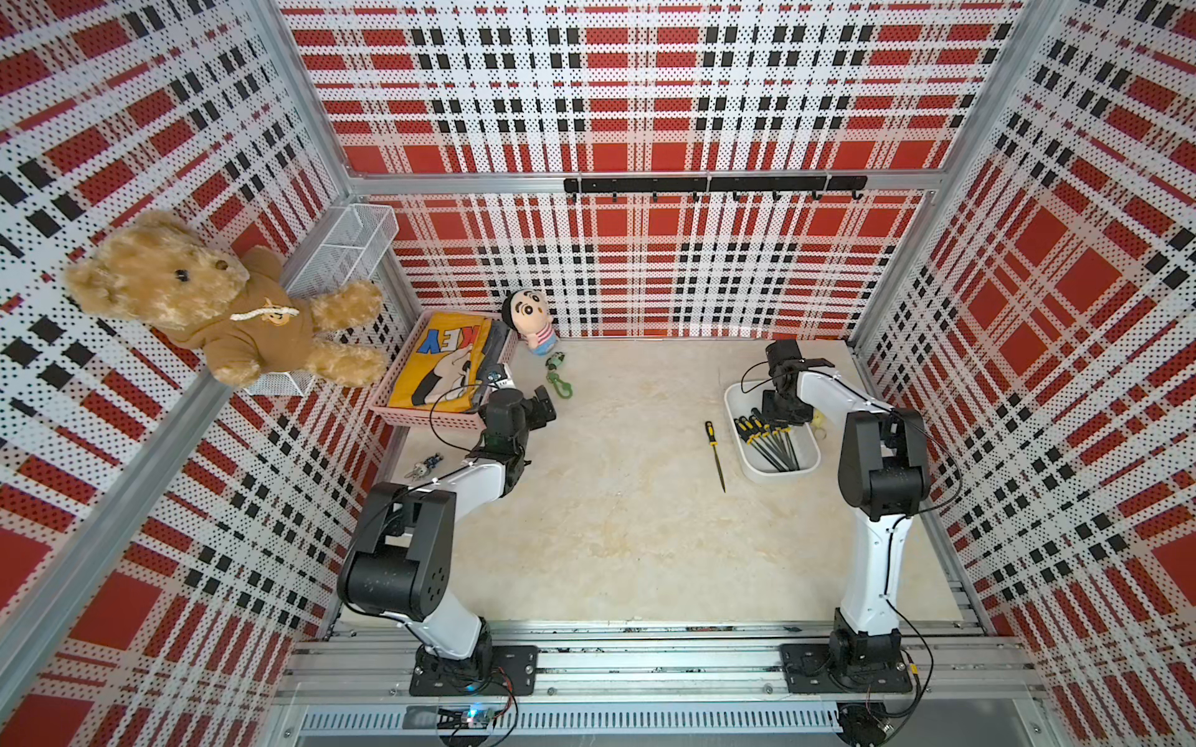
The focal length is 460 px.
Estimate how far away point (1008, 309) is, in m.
0.79
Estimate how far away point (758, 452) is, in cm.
101.9
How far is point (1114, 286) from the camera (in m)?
0.62
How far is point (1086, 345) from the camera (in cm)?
66.2
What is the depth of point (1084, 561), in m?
0.67
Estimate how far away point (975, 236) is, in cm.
86.9
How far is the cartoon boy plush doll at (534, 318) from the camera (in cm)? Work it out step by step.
True span ≈ 17.4 cm
Edge pixels: (509, 293), (559, 342)
Apparent span = √((559 − 509)² + (342 − 293)²) = 70 px
Depth = focal length × true span ÷ apparent span = 460 × 17.4 ÷ 70 = 114.3 cm
